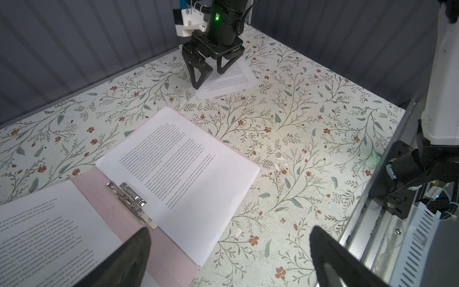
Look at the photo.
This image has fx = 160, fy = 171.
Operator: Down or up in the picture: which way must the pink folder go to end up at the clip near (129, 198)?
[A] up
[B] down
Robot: A
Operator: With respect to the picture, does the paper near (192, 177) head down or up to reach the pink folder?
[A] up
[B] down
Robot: B
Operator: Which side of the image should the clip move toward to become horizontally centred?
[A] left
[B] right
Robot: B
